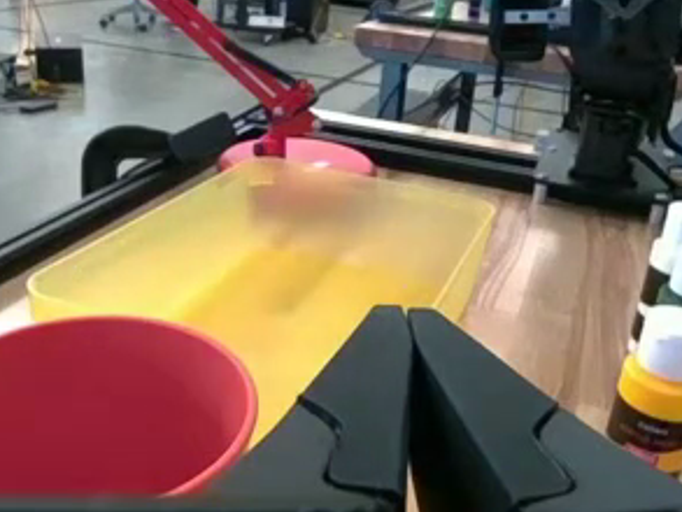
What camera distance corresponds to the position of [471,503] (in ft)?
0.236

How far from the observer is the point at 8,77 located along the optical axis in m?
3.987

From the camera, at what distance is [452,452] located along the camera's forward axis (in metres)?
0.077

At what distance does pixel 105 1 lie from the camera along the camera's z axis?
5196 mm

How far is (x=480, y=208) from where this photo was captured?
0.510 metres

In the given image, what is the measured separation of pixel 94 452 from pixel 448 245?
0.335m

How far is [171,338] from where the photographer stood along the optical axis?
0.231 m

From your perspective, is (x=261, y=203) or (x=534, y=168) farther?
(x=534, y=168)

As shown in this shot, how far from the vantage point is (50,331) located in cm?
22.7

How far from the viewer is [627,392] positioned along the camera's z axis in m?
0.320

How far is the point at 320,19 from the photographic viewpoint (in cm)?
469.5

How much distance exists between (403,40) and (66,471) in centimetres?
163.5

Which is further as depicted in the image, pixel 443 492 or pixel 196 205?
pixel 196 205

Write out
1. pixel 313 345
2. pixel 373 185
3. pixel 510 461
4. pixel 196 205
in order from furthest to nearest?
1. pixel 373 185
2. pixel 196 205
3. pixel 313 345
4. pixel 510 461

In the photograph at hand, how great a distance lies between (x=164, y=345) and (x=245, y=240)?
0.326m

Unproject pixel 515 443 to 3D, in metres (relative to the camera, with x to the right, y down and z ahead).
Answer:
(0.015, 0.017, 0.068)

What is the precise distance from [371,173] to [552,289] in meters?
0.206

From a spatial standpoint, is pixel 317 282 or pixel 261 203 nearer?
pixel 317 282

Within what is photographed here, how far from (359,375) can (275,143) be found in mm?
604

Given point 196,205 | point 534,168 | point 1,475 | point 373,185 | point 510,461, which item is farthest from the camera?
point 534,168

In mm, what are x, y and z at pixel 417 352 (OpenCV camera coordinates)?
(9, 11, 90)

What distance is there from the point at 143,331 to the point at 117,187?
1.373ft

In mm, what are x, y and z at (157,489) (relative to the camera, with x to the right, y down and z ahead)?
(-58, 74, 241)
